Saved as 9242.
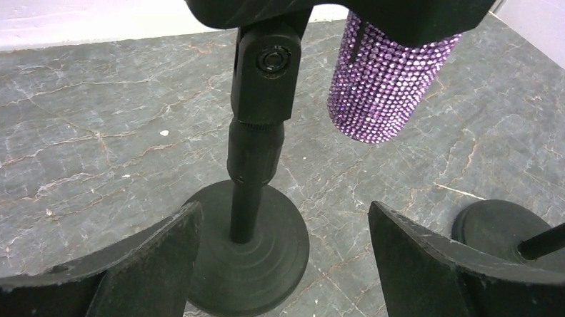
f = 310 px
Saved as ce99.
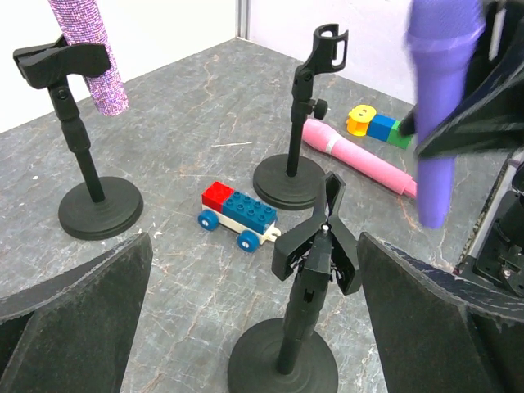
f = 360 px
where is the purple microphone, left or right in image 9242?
Right

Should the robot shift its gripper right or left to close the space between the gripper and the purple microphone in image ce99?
Right

